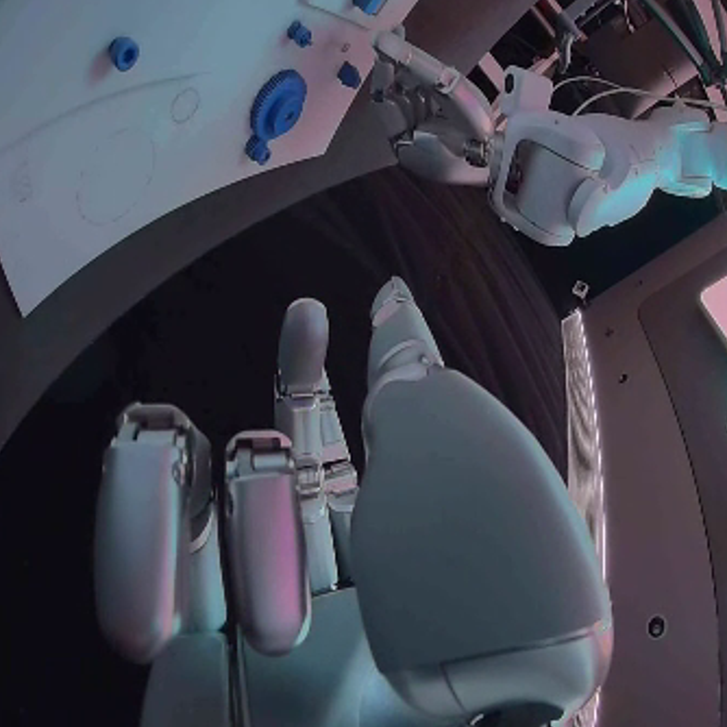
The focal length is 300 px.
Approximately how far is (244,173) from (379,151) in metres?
0.411

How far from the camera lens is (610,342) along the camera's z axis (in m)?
1.975

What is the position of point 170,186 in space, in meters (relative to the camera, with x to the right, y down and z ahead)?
(-0.166, -0.127, 0.211)

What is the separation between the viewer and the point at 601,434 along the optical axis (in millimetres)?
1564

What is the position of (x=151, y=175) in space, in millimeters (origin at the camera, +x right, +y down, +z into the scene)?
(-166, -123, 183)

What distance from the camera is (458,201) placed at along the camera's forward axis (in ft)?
5.662

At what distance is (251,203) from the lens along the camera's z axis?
367 mm

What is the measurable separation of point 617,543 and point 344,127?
1828 mm

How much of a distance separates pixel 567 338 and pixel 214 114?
10.207ft

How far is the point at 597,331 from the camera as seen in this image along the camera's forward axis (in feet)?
7.242

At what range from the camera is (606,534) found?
1139 millimetres

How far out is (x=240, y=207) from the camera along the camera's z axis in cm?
35.0

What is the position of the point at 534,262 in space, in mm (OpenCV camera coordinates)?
(1728, -884, 2658)

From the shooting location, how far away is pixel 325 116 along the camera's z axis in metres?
0.332

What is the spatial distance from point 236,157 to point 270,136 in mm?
39

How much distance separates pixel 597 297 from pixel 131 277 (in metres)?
3.540

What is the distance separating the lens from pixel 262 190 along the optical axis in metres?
0.366
